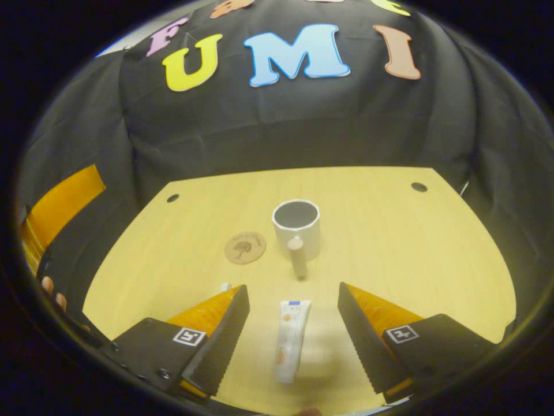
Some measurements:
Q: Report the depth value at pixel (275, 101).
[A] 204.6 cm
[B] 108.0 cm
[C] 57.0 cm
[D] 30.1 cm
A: C
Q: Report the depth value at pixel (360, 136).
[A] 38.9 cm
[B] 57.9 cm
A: B
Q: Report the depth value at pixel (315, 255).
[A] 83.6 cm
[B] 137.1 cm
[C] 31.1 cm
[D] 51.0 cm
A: C
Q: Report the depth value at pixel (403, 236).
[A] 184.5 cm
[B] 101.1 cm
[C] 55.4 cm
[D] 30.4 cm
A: D
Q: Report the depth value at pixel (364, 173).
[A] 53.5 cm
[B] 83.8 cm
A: A
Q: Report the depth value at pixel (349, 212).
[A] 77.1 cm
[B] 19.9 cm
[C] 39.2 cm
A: C
